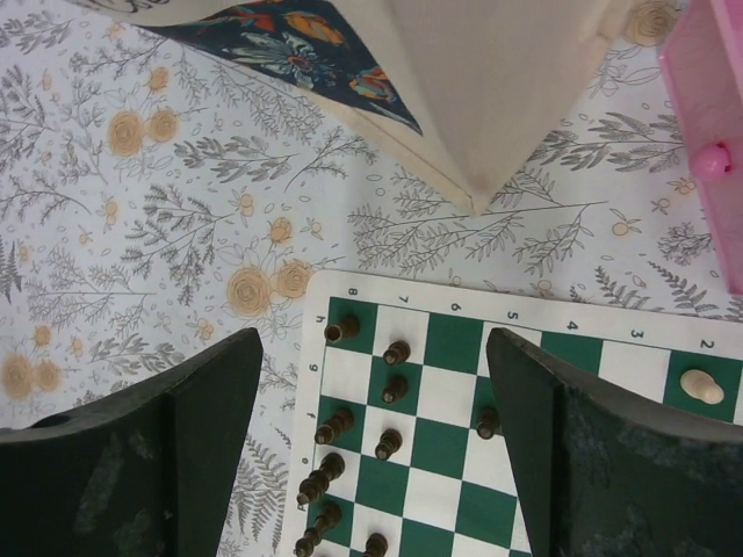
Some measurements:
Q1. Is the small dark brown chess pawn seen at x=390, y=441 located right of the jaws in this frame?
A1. Yep

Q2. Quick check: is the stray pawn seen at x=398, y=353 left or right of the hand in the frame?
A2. Right

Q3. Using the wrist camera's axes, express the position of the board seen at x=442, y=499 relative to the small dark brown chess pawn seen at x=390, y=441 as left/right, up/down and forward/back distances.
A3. Right by 3.7 centimeters, down by 4.2 centimeters, forward by 0.3 centimeters

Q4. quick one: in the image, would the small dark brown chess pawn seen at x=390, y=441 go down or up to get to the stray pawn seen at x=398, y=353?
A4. Up

